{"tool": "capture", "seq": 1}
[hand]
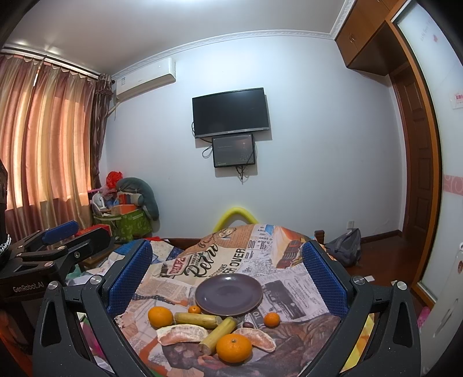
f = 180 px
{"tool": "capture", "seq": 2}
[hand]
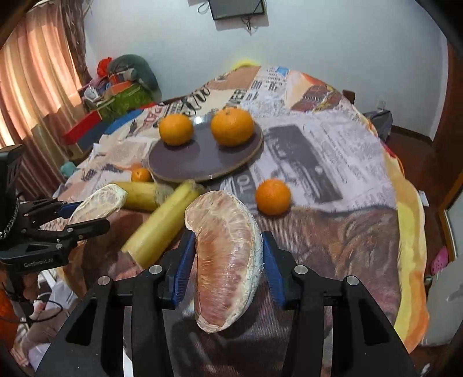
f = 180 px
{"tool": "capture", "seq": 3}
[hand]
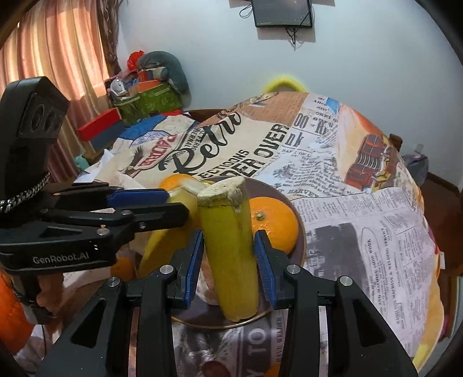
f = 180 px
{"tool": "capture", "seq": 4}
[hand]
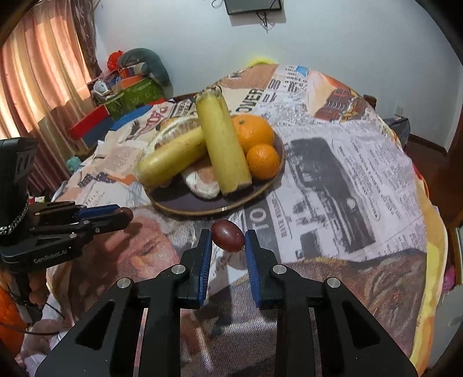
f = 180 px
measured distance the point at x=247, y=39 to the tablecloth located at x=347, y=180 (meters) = 1.40
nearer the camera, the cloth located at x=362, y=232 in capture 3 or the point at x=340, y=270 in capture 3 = point at x=340, y=270 in capture 3
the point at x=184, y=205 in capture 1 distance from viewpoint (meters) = 1.88
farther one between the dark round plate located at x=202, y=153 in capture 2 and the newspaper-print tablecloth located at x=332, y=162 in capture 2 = dark round plate
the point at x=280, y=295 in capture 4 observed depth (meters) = 0.06
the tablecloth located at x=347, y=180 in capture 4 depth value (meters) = 0.18
